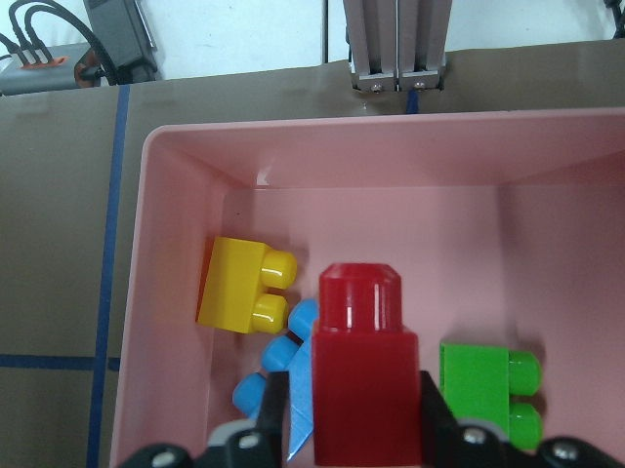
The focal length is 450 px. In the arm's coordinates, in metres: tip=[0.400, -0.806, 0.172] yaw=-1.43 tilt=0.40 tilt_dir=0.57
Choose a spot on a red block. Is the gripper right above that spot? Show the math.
Red block: pixel (365, 355)
Spot straight below the gripper: (347, 397)
Offset right in the image ≈ 0.008 m
Offset up in the image ≈ 0.014 m
Image right, in the arm's axes = (cos(yaw), sin(yaw)) = (cos(-1.43), sin(-1.43)) = (0.140, -0.990)
Image up, in the arm's axes = (-sin(yaw), cos(yaw)) = (0.990, 0.140)
Move = offset right * image right + offset up * image up = 0.008 * (0.140, -0.990) + 0.014 * (0.990, 0.140) = (0.015, -0.006) m
New position = tip + move = (0.400, -0.806) + (0.015, -0.006) = (0.415, -0.812) m
Distance to move = sqrt(0.015^2 + (-0.006)^2) = 0.016 m
Lined up (within 0.02 m)? 0.016 < 0.02, so yes
